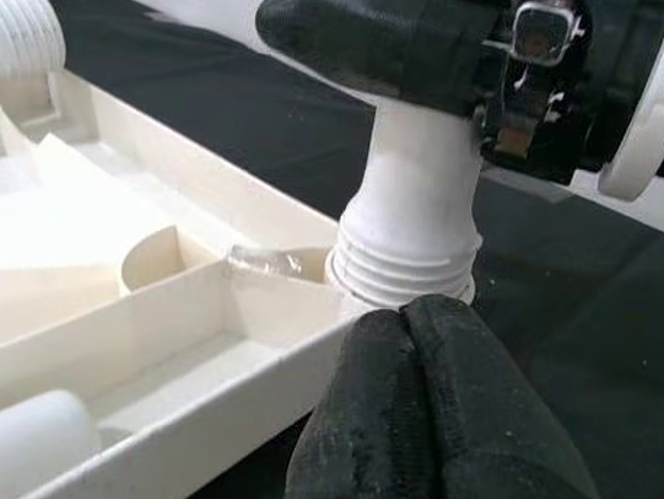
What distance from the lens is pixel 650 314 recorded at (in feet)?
1.01

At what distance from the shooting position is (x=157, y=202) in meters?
0.34

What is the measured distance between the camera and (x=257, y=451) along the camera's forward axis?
201mm

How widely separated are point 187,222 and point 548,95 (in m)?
0.22

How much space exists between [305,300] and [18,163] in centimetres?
21.2

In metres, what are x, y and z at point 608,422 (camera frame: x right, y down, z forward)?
(0.115, 0.073, 0.238)

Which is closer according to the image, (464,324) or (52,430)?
(464,324)

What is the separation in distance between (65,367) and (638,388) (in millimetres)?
234

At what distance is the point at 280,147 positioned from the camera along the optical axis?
1.432ft

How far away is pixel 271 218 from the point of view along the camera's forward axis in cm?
28.3

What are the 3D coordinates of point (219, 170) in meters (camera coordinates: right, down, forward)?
(-0.057, -0.040, 0.307)

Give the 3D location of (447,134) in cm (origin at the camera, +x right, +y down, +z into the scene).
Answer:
(3.5, -3.4, 17.5)

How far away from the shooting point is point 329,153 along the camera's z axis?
43.5 centimetres

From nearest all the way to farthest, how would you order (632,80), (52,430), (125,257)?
(632,80) < (52,430) < (125,257)

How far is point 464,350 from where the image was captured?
75 millimetres

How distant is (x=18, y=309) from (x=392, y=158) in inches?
5.66

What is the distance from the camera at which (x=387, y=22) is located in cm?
15.0

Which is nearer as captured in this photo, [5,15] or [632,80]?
[632,80]

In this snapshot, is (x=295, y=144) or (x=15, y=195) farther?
(x=295, y=144)

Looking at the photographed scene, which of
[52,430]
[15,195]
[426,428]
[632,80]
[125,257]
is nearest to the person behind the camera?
[426,428]

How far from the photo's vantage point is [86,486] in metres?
0.14

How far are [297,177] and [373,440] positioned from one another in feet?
1.11

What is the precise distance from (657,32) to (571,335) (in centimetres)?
18.4
